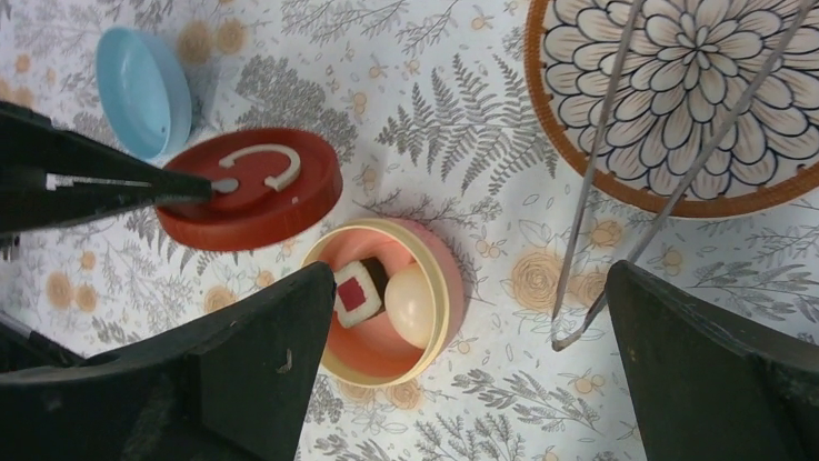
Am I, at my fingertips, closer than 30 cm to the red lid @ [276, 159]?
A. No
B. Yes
B. Yes
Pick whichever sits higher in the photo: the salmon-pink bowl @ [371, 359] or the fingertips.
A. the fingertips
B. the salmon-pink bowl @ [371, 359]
A. the fingertips
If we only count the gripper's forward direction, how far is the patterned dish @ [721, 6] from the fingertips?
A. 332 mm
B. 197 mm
B. 197 mm
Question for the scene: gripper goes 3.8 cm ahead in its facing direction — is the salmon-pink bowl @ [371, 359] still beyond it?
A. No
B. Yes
B. Yes
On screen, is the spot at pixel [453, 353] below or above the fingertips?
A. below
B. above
A. below
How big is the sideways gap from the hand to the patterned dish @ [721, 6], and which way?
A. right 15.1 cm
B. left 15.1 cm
A. right 15.1 cm
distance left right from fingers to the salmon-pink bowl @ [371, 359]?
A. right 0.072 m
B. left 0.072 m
B. left 0.072 m
